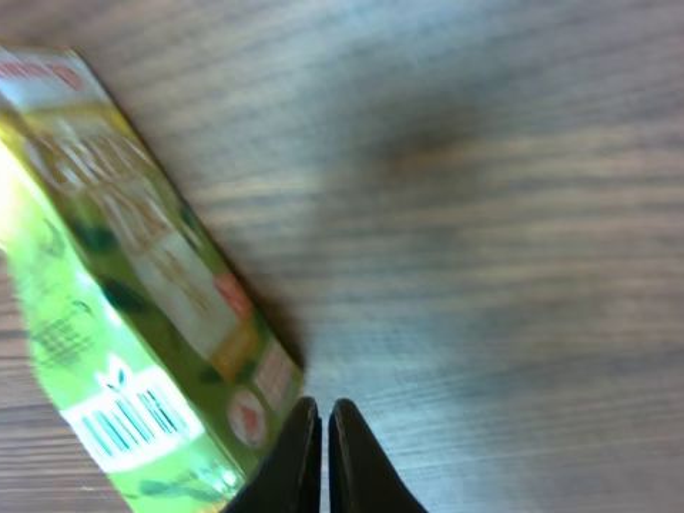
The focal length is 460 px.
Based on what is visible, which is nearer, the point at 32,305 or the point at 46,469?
the point at 32,305

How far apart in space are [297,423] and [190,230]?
0.08 m

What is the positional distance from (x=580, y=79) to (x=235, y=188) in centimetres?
10.4

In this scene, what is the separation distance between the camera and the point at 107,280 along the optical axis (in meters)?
0.10

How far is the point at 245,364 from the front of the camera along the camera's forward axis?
134 millimetres

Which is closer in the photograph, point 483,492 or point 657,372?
point 657,372

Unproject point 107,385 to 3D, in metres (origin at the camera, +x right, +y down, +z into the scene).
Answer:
(-0.056, 0.031, 0.108)

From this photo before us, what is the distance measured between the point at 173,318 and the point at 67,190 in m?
0.04

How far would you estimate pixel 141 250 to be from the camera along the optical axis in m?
0.12

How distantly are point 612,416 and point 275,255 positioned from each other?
4.91 inches

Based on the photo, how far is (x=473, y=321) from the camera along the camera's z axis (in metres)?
0.15

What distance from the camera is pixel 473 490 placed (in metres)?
0.17

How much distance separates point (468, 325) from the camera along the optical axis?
153mm

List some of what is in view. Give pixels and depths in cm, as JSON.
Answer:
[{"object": "carton", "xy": [99, 271], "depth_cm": 10.3}, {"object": "barcode", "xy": [134, 421], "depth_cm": 11.0}]

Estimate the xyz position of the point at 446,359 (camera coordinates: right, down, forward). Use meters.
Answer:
(0.035, 0.035, 0.157)

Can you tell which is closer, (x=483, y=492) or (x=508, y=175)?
(x=508, y=175)

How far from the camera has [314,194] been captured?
0.14 meters

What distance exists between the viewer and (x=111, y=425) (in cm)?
11.2
